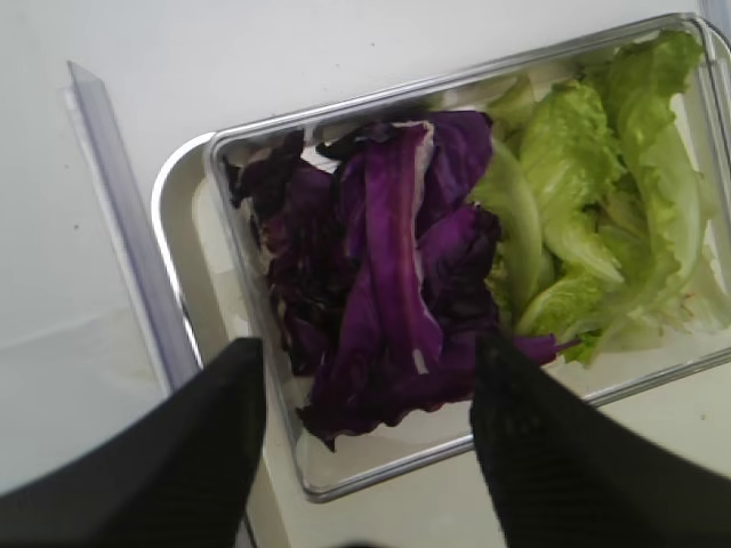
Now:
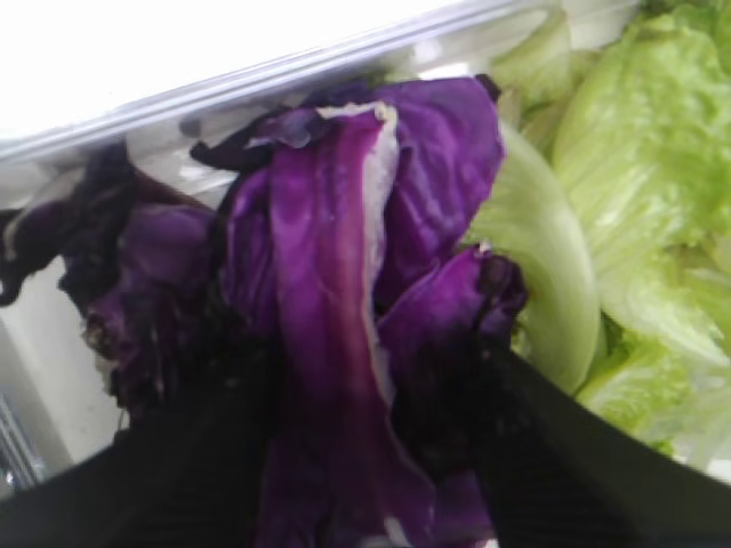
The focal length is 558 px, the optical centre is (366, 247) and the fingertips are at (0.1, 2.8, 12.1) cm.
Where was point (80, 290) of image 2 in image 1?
[262, 212]
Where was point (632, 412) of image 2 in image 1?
[566, 310]
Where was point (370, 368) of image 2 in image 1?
[412, 258]
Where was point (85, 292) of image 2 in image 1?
[264, 213]
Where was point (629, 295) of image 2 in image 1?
[563, 236]
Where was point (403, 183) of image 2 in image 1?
[435, 164]
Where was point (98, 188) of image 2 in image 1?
[285, 153]
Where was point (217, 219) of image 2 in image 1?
[335, 179]
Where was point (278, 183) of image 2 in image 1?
[369, 159]
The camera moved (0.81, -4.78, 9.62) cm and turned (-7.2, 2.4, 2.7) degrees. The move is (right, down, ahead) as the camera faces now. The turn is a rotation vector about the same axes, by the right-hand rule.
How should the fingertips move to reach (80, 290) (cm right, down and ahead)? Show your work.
In image 1: (262, 212)
Lens distortion: small
Without the rotation = (262, 212) rotated by (7.2, -2.4, -2.7) degrees = (233, 146)
Shift in x = 233 - 80 = 153 px
Pixels from centre = 233 - 366 = -133 px
Depth = (focal length * move right - pixels from centre * move ahead) / shift = (558 * 0.81 - (-133) * 9.62) / 153 = (451.98 - (-1279.46)) / 153 = 1731.44 / 153 = 11.3 cm
Right of the camera = (x - centre x) * depth / focal length = (80 - 366) * 11.3 / 558 = -5.8 cm
Down from the camera = (y - centre y) * depth / focal length = (290 - 247) * 11.3 / 558 = 0.9 cm
From the fingertips = (right, down, depth) - fingertips = (-5.8, 0.9, 11.3) - (0.1, 2.8, 12.1) = (-5.9, -1.9, -0.8) cm
If I closed now, would that point be between the fingertips? no
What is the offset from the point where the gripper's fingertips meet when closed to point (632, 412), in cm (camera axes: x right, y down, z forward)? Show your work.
In image 1: (566, 310)
Lens distortion: small
Without the rotation = (566, 310) rotated by (7.2, -2.4, -2.7) degrees = (540, 230)
Shift in y = 230 - 412 = -182 px
Pixels from centre = 230 - 247 = -17 px
Depth = (focal length * move down - pixels from centre * move ahead) / shift = (558 * (-4.78) - (-17) * 9.62) / (-182) = (-2667.24 - (-163.54)) / (-182) = -2503.7 / (-182) = 13.8 cm
Right of the camera = (x - centre x) * depth / focal length = (632 - 366) * 13.8 / 558 = 6.6 cm
Down from the camera = (y - centre y) * depth / focal length = (412 - 247) * 13.8 / 558 = 4.1 cm
From the fingertips = (right, down, depth) - fingertips = (6.6, 4.1, 13.8) - (0.1, 2.8, 12.1) = (6.5, 1.3, 1.7) cm
If I closed now, would that point be between the fingertips? no
